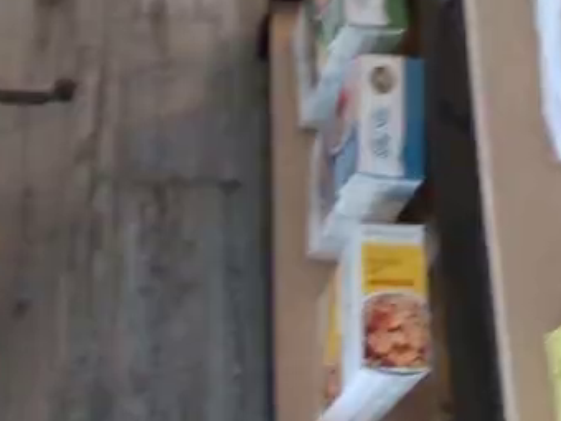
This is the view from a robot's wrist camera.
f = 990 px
I'd like the distance from the camera to pixel [76, 119]. Report lengths in cm.
=> 118.8
Compute the depth of the tan board @ [546, 212] in camera coordinates. Report lengths in cm.
=> 37.3
If you measured from the camera, would pixel [319, 52] or pixel [525, 104] be closer?
=> pixel [525, 104]
What depth would a depth sensor at the camera report for pixel [202, 18]? Report lengths in cm.
=> 127.3
